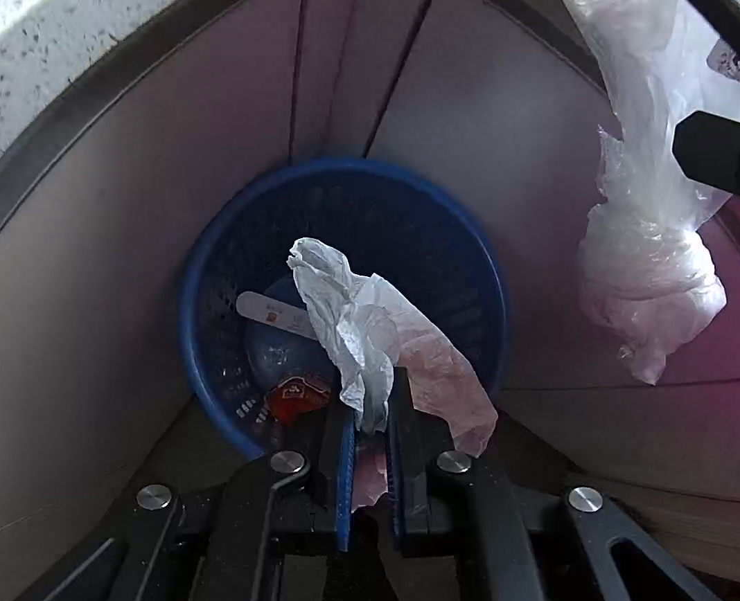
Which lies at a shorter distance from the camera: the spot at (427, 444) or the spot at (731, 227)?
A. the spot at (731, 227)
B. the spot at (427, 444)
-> B
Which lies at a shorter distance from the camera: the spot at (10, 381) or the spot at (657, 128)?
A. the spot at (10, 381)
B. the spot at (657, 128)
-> B
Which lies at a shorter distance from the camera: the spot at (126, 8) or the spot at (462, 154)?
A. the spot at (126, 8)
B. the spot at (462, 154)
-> A
